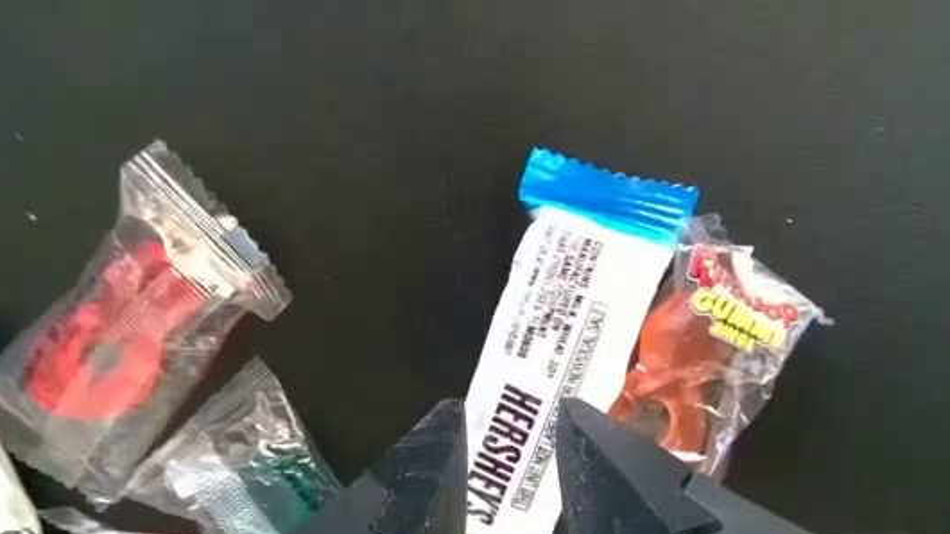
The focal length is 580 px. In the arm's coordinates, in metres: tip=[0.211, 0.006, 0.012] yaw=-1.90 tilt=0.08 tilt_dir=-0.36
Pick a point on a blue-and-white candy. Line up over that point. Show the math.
Blue-and-white candy: pixel (547, 387)
Spot straight below the gripper: (519, 411)
Offset right in the picture ≈ 0.006 m
Offset up in the picture ≈ 0.005 m
Picture right, in the arm's axes = (cos(yaw), sin(yaw)) = (cos(-1.90), sin(-1.90)) = (-0.323, -0.946)
Picture up, in the arm's axes = (-sin(yaw), cos(yaw)) = (0.946, -0.323)
Move = offset right * picture right + offset up * picture up = 0.006 * (-0.323, -0.946) + 0.005 * (0.946, -0.323) = (0.003, -0.007) m
Target = tip + move = (0.211, 0.006) + (0.003, -0.007) = (0.214, -0.001) m
Length of the move = sqrt(0.003^2 + (-0.007)^2) = 0.008 m
Lined up before the move (within 0.02 m)? 0.008 < 0.02, so yes
